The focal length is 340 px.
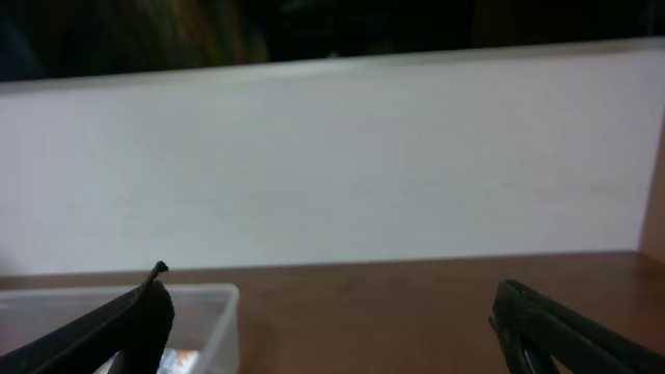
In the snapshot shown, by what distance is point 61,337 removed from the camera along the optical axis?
61mm

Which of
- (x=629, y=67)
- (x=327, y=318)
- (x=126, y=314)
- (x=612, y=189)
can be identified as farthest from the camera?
(x=612, y=189)

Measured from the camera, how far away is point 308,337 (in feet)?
1.474

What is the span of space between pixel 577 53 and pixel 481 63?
0.155 metres

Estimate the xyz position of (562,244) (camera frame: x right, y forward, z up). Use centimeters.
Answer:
(43.8, 62.8, -11.1)

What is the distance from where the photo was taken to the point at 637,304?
18.65 inches

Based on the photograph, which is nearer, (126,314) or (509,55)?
(126,314)

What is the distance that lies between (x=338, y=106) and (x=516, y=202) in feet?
1.202

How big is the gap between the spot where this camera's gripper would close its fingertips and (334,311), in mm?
436

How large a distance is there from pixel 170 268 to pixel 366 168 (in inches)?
16.95

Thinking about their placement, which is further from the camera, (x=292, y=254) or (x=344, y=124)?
(x=292, y=254)

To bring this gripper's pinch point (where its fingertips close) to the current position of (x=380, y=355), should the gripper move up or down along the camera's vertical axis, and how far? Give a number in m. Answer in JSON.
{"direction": "down", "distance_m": 0.173}

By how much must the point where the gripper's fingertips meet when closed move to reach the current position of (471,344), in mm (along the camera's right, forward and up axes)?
(177, 323, -164)

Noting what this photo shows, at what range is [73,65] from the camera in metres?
0.608

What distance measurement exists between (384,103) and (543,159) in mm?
299

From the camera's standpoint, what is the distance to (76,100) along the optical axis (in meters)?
0.587

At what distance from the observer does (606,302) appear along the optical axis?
481 millimetres

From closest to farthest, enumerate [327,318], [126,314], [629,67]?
[126,314] → [327,318] → [629,67]

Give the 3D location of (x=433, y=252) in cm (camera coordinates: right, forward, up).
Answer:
(19.8, 64.0, -12.8)

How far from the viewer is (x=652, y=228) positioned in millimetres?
598

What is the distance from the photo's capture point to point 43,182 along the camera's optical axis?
2.061ft

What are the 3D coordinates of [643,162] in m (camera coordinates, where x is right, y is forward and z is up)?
(0.550, 0.585, 0.040)

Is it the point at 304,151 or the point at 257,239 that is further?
the point at 257,239

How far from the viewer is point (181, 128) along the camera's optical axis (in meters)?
0.592

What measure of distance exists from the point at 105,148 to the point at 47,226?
0.212 metres

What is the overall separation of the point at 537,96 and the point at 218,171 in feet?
1.857

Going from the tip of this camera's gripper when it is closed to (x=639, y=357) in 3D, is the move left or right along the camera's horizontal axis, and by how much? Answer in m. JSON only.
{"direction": "right", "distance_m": 0.056}
